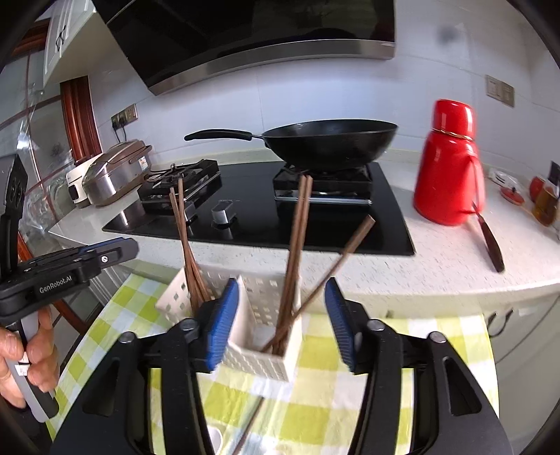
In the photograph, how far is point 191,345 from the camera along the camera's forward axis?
0.074 metres

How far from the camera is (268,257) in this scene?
1.087 ft

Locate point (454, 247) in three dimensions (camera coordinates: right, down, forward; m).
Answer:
(0.299, 0.029, 0.284)

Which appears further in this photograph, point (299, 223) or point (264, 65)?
point (264, 65)

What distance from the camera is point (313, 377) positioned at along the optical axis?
250mm

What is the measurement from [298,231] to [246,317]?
0.461 feet

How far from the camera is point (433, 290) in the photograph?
230 millimetres

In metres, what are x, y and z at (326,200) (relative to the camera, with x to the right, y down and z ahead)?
(0.094, -0.065, 0.439)

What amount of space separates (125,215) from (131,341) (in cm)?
65.2

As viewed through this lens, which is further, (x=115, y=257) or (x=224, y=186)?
(x=224, y=186)

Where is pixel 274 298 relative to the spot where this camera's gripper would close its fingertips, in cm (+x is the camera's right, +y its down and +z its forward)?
(-1.0, 4.5, 12.4)

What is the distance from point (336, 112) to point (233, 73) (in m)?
0.412

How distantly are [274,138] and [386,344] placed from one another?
1.232 feet

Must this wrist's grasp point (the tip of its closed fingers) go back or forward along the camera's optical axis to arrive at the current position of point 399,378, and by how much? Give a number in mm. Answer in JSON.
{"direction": "back", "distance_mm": 78}

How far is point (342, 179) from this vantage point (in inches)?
16.05

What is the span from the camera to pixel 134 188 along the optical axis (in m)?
0.807

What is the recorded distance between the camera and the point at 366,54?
0.451 meters

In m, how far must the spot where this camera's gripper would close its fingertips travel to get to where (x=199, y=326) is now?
0.060

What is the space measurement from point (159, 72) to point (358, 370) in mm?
949

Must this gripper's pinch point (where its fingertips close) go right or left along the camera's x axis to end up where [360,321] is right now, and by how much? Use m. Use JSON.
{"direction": "right", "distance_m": 0.034}

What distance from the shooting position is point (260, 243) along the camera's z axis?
0.357m

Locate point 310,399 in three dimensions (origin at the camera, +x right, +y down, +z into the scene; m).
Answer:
(0.039, 0.225, 0.222)

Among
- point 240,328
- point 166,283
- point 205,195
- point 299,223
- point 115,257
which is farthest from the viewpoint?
point 205,195

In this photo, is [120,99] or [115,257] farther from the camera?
[120,99]

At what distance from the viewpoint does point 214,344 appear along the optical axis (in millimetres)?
78

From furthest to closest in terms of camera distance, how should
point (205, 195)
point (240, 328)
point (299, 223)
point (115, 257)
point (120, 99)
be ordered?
1. point (120, 99)
2. point (205, 195)
3. point (240, 328)
4. point (299, 223)
5. point (115, 257)
